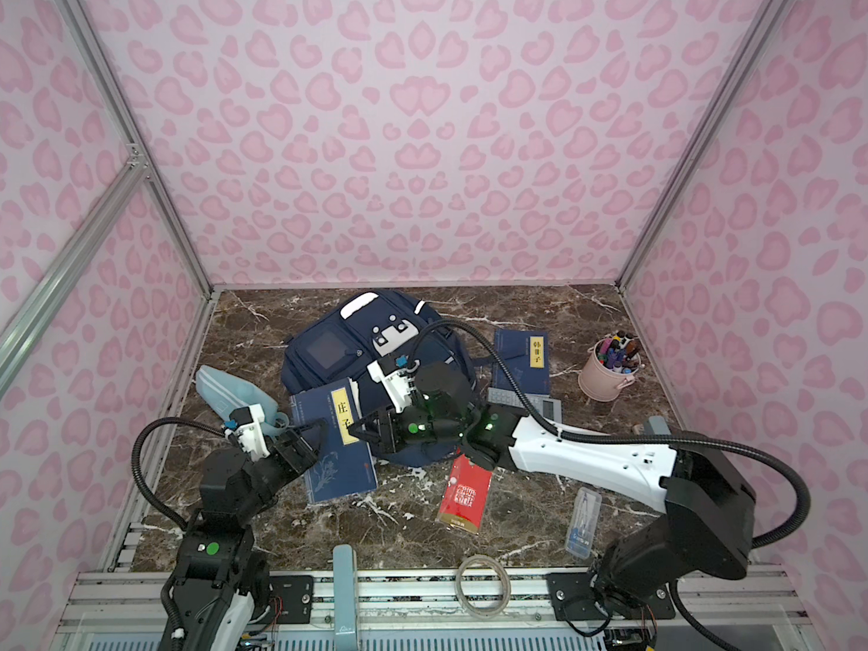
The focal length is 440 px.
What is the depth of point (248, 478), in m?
0.619
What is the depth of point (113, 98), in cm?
84.1
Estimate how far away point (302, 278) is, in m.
1.257
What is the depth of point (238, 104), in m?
0.895
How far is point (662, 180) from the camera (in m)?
1.028
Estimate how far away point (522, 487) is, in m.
0.875
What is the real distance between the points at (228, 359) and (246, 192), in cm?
40.9
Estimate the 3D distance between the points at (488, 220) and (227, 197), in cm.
64.2
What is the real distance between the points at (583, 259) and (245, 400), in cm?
95.1
